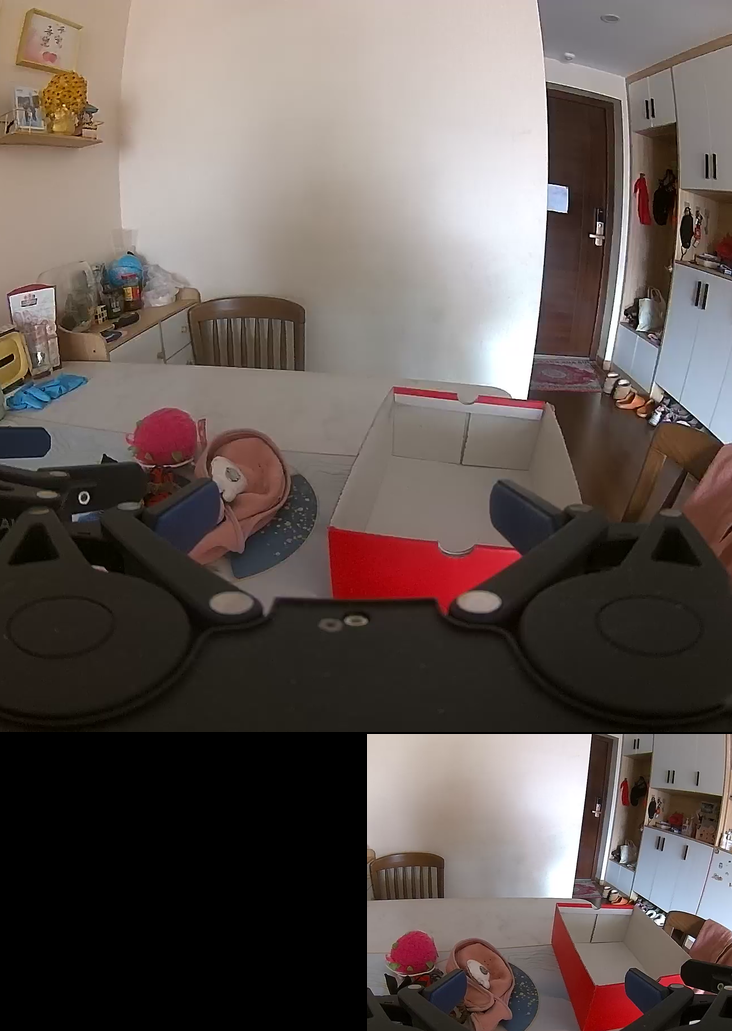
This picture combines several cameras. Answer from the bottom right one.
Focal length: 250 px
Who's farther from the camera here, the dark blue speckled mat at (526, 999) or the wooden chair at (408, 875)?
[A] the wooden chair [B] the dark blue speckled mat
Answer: [A]
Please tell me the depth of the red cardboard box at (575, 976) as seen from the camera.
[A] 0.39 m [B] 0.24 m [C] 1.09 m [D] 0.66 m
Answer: [A]
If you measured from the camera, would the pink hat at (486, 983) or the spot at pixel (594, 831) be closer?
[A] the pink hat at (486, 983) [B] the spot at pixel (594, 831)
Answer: [A]
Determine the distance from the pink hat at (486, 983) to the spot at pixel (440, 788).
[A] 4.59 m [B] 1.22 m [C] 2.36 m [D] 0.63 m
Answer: [B]
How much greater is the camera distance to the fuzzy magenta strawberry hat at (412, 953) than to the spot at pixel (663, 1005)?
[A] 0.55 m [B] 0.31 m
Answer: [B]
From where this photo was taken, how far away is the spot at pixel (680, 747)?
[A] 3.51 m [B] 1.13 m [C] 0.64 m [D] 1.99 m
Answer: [D]
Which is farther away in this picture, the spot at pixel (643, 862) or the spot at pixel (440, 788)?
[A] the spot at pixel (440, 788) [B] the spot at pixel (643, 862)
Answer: [B]
